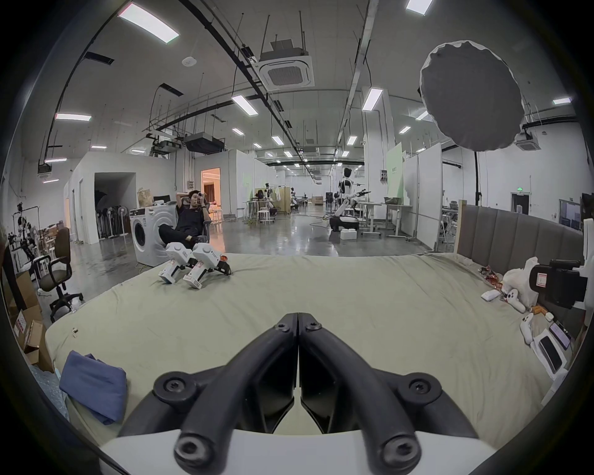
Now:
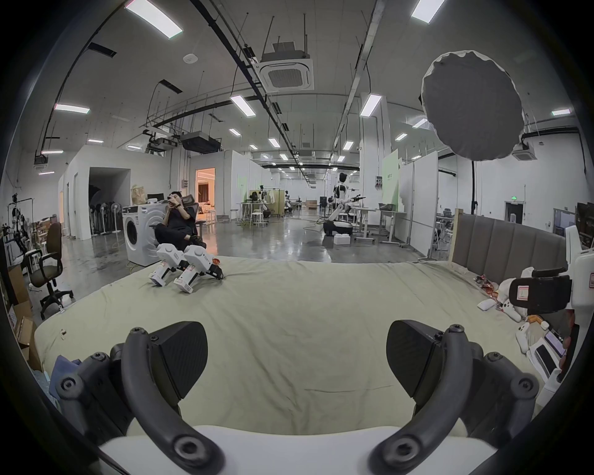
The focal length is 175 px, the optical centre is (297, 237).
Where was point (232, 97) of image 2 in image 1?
[233, 97]
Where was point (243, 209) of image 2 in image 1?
[250, 208]
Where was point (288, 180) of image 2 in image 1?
[294, 177]
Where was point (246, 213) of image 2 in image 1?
[252, 212]
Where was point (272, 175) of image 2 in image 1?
[277, 172]
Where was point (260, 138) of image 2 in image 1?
[264, 137]
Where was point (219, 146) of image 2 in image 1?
[223, 146]
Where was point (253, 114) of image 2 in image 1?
[256, 113]
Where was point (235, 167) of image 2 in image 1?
[240, 166]
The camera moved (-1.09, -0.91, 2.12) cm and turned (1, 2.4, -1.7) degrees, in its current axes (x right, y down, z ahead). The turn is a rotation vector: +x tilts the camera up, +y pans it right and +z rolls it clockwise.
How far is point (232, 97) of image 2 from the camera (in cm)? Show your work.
In image 1: (233, 97)
Lens distortion: too large to triangulate
Estimated depth ~ 309.3 cm
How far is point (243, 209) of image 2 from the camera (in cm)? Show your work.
In image 1: (250, 208)
Lens distortion: small
Corrected for the turn = (250, 208) rotated by (-1, -2.4, 1.7) degrees = (243, 209)
Disparity in x = 243 - 243 = 0 px, too small to triangulate
Estimated depth ~ 650.9 cm
